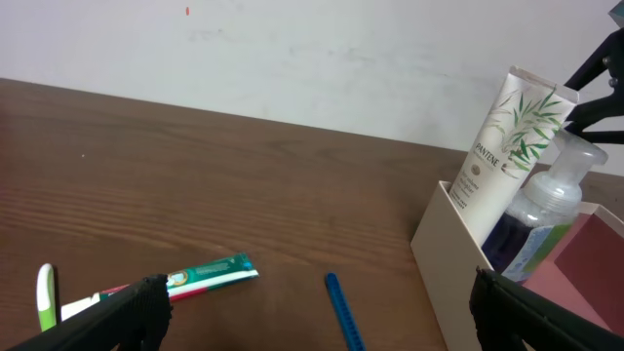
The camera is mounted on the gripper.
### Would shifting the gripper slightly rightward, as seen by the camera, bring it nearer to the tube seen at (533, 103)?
yes

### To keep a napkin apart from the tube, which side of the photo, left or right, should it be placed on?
left

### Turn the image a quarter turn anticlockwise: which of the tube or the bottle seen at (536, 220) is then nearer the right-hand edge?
the bottle

